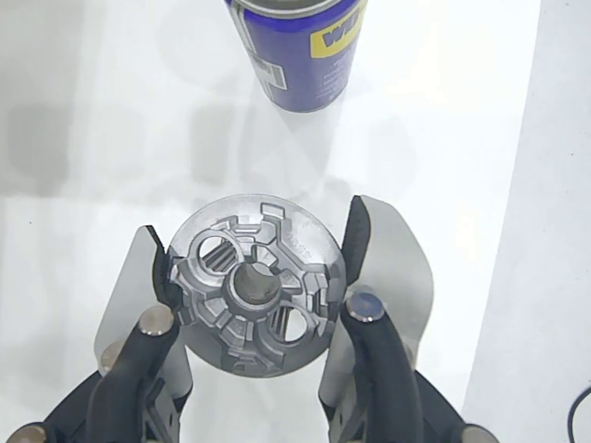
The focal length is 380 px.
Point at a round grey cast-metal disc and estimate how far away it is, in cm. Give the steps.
Position in the image: (273, 248)
Edges: (184, 302), (344, 264)
Span in the image = √((344 − 184)² + (302 − 264)²) = 164 px
Physical span ≈ 4.6 cm
Distance = focal length × physical span / span in the image = 380 × 4.6 / 164 = 10.7 cm
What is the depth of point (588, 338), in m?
0.666
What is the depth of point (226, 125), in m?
0.196
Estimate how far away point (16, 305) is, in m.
0.217
